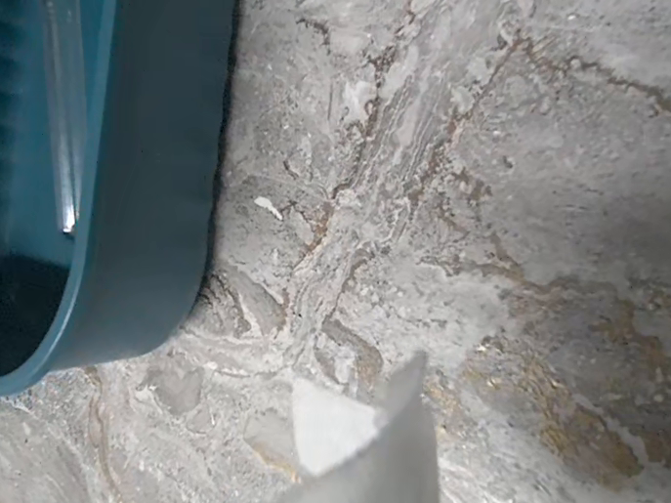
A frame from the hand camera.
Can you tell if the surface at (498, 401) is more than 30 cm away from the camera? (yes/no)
No
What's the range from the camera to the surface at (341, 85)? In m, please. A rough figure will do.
Around 0.22 m.
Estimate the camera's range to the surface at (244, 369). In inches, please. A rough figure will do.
Roughly 9 in from the viewpoint.
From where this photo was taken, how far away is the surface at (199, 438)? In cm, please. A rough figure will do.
The camera is 24 cm from the surface at (199, 438).
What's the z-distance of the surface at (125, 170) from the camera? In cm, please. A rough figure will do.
Roughly 20 cm.
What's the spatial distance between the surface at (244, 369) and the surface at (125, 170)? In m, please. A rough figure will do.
Around 0.08 m, point to point.
